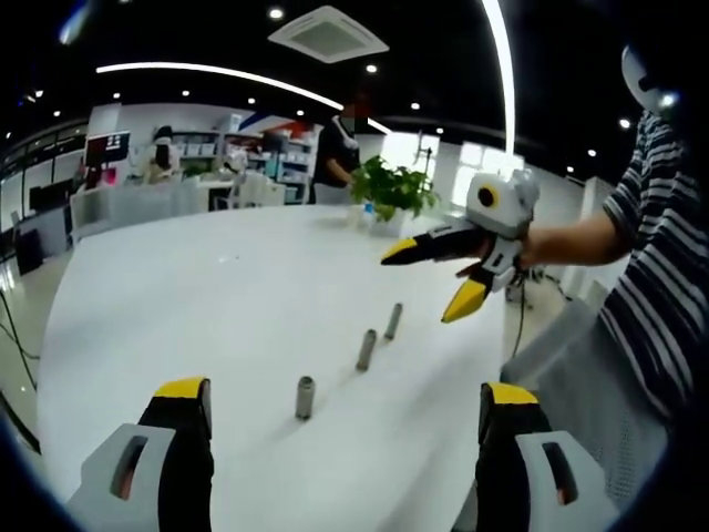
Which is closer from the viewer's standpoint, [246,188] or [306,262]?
[306,262]

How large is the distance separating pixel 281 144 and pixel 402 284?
4196 millimetres

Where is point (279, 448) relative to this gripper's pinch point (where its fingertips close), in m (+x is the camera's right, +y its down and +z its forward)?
(-0.068, 0.096, 0.045)

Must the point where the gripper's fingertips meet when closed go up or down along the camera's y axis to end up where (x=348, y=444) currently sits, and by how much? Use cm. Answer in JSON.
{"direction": "down", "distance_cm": 10.0}

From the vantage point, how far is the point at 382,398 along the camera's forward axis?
238 mm

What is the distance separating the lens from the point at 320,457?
161mm

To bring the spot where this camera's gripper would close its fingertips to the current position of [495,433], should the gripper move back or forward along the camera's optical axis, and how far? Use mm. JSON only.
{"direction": "back", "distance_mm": 56}

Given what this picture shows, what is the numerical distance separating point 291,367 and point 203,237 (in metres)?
0.582

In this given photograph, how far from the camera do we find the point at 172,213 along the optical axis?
86.0 centimetres

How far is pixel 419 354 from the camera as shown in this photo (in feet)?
1.046

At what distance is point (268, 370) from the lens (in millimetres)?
247

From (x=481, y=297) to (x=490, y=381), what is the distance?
6.70 inches

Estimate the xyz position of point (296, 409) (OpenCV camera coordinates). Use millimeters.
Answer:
(-54, 130, 197)

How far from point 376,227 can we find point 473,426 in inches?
33.04

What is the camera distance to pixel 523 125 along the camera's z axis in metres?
2.616

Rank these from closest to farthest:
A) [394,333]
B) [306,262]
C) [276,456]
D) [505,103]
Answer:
[276,456] → [394,333] → [306,262] → [505,103]

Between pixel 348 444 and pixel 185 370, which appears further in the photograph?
pixel 185 370

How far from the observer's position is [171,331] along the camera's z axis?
0.254 m

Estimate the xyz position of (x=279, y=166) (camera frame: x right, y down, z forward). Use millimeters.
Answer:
(-1348, -2026, 3937)

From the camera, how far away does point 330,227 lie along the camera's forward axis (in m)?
0.952

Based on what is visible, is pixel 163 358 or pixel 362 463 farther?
pixel 163 358

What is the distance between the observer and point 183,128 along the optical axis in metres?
3.073

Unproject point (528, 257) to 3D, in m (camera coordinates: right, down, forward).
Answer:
(0.223, -0.022, 0.233)

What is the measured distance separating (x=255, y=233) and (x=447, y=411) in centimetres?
73.4

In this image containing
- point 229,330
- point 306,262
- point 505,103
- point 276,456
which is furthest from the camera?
point 505,103

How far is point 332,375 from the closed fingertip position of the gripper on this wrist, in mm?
159

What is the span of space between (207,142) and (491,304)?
17.211 ft
